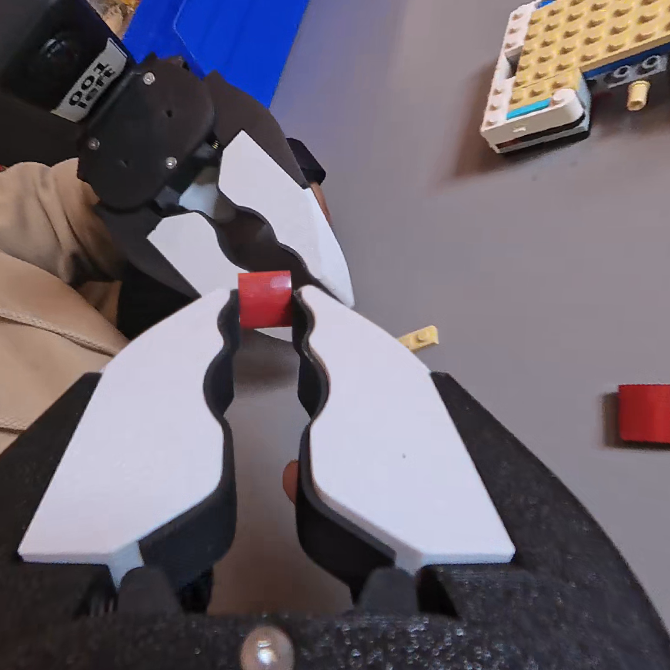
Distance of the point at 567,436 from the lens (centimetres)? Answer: It's 16.1 cm away.
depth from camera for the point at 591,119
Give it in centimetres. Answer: 19.7 cm or so.
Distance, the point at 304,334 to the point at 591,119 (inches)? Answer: Close to 6.2 in.
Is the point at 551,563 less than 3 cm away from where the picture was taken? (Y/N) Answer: N
